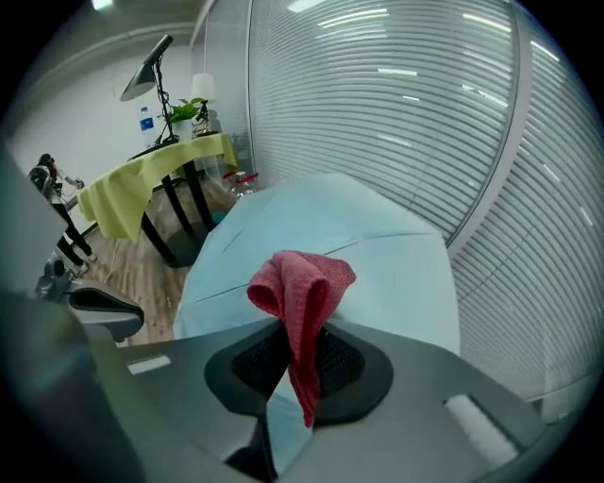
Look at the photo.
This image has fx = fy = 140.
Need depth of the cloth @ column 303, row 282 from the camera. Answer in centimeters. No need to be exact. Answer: Approximately 8 cm.
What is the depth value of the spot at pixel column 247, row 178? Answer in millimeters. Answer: It's 801 mm away.
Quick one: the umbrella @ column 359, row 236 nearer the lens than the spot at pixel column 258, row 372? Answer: no
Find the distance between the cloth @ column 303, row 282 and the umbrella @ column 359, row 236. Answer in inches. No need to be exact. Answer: Estimated: 6 in.
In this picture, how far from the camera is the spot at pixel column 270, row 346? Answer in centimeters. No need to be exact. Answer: About 7 cm from the camera.
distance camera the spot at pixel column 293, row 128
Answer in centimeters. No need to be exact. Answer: 56 cm from the camera.
